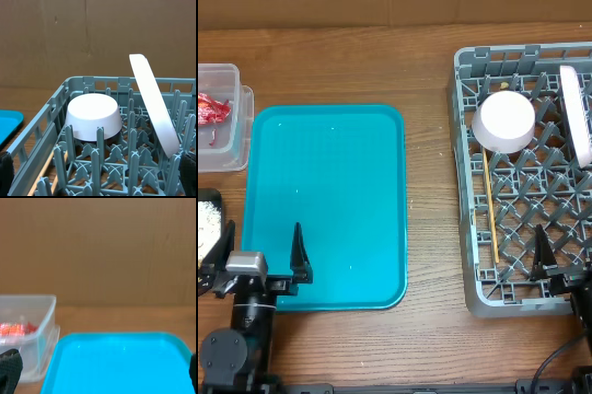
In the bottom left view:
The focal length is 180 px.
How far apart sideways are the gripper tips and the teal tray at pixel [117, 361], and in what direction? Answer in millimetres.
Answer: right 23 mm
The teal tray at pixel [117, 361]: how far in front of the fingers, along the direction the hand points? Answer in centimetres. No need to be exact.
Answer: roughly 21 cm
